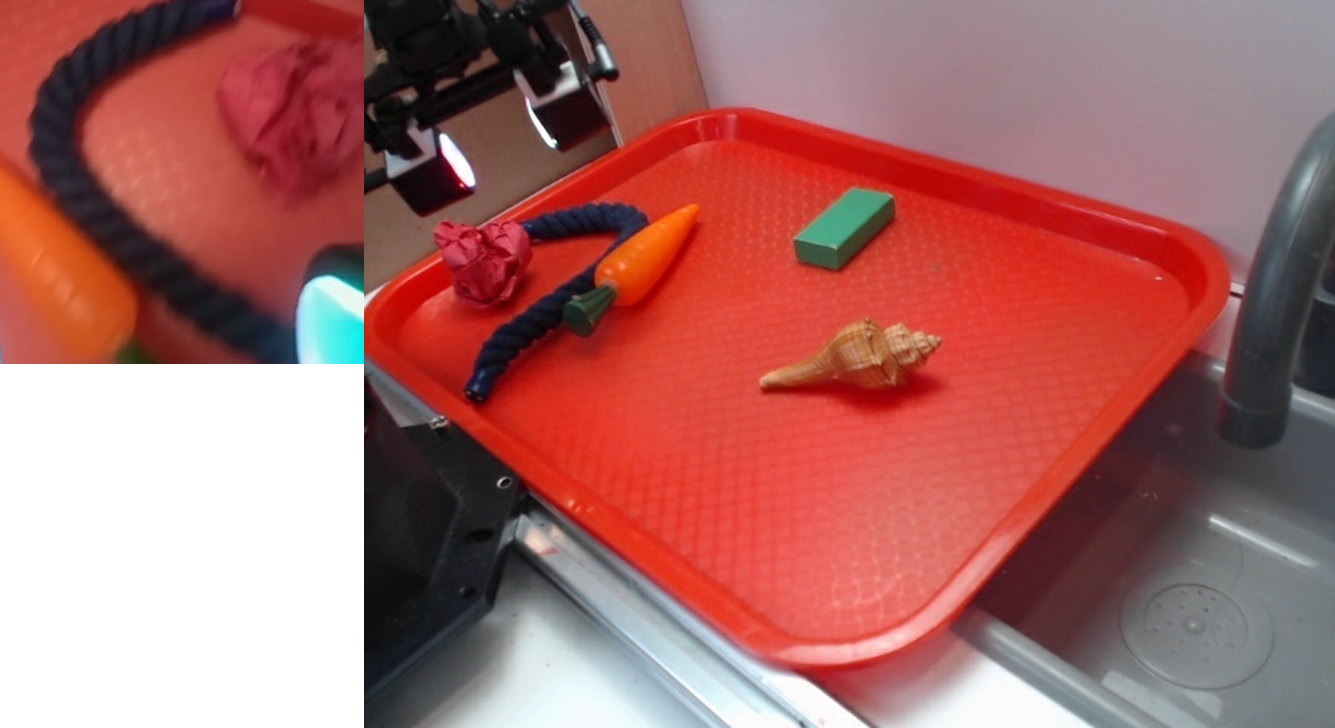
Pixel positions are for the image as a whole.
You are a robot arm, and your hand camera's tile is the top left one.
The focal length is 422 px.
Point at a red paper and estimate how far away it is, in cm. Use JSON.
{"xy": [304, 110], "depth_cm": 11.9}
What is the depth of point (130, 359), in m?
0.127
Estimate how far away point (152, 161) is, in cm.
15.9
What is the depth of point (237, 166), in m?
0.154
